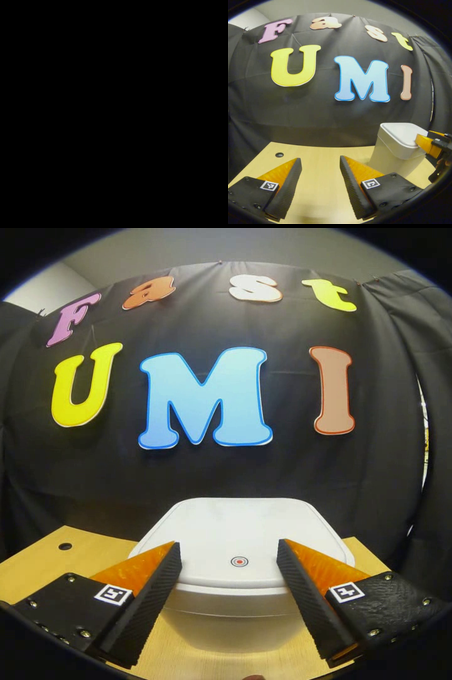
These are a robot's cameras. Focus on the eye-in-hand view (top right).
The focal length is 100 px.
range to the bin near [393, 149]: 26.0 cm
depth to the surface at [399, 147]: 23.4 cm
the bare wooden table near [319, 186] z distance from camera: 31.0 cm
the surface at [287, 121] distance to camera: 57.6 cm
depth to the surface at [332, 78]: 56.1 cm
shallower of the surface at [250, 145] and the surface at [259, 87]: the surface at [259, 87]
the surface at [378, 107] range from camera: 62.6 cm
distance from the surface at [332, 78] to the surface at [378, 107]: 35.9 cm
